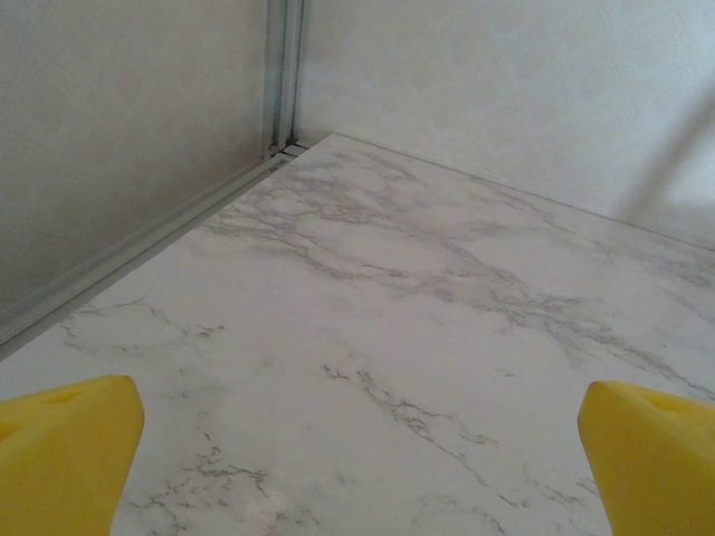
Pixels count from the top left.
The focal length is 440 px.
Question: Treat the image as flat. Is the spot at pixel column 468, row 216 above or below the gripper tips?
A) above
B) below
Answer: A) above

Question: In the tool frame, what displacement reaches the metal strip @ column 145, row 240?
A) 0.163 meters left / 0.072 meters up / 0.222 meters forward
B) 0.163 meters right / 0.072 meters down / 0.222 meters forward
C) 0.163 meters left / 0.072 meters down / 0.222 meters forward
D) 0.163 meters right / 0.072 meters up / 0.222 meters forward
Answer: C) 0.163 meters left / 0.072 meters down / 0.222 meters forward

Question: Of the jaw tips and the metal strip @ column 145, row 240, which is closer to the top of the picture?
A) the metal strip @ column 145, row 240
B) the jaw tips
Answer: A) the metal strip @ column 145, row 240

